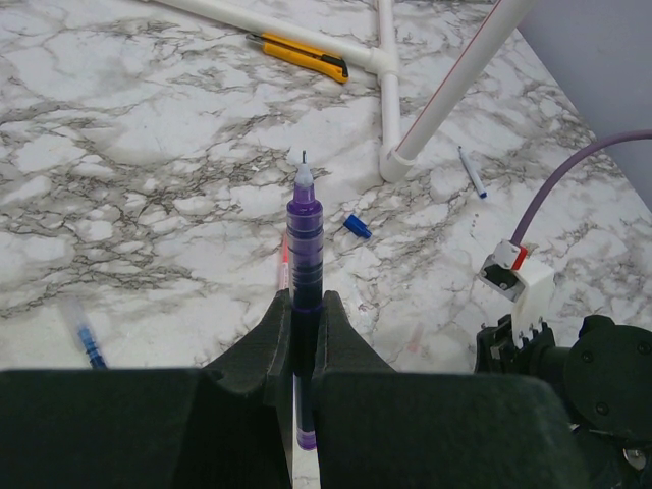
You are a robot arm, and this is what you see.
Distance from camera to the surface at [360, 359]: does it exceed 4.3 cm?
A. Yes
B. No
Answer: A
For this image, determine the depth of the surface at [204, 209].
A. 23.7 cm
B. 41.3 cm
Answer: B
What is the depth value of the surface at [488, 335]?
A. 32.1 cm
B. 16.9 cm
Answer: A
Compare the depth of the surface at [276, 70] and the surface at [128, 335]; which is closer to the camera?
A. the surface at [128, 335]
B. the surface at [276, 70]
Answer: A
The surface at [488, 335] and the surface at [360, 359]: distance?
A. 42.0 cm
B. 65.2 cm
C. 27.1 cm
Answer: C
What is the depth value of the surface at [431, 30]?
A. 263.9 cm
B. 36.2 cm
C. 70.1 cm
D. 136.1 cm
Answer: C
